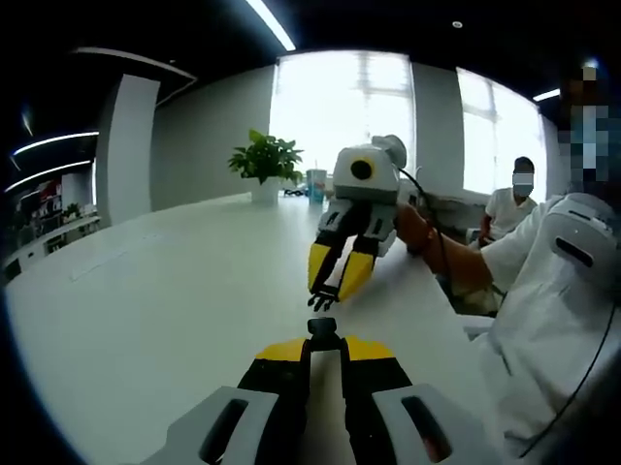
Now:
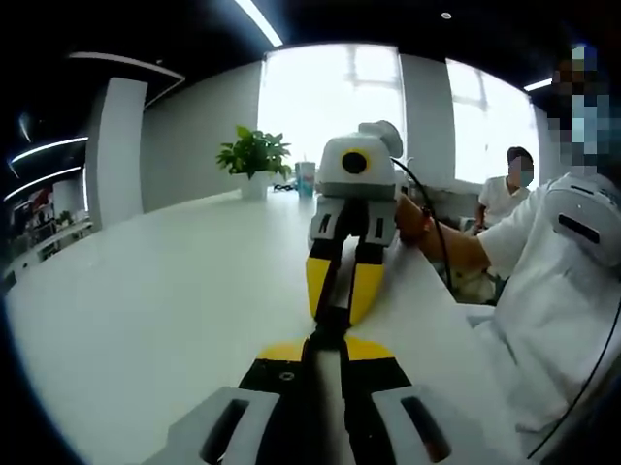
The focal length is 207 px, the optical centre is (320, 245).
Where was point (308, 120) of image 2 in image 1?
[319, 126]
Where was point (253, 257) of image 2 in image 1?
[264, 260]
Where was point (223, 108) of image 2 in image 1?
[235, 110]
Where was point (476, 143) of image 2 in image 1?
[485, 154]
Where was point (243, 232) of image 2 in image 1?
[253, 235]
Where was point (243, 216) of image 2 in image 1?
[253, 220]
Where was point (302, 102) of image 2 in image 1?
[313, 108]
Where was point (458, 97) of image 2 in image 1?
[468, 107]
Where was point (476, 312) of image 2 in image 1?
[476, 323]
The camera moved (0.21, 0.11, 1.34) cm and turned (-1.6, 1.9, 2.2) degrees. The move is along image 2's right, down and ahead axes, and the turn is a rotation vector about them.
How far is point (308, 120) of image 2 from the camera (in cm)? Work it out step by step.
Same point in image 1: (319, 126)
Lens distortion: too large to triangulate
Depth ≈ 205.2 cm
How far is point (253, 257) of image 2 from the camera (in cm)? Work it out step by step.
Same point in image 1: (264, 260)
Lens distortion: small
Corrected for the turn = (264, 260) rotated by (1.6, -1.9, -2.2) degrees = (257, 257)
Shift in x = 257 - 253 = 4 px, too small to triangulate
Depth ≈ 26.4 cm
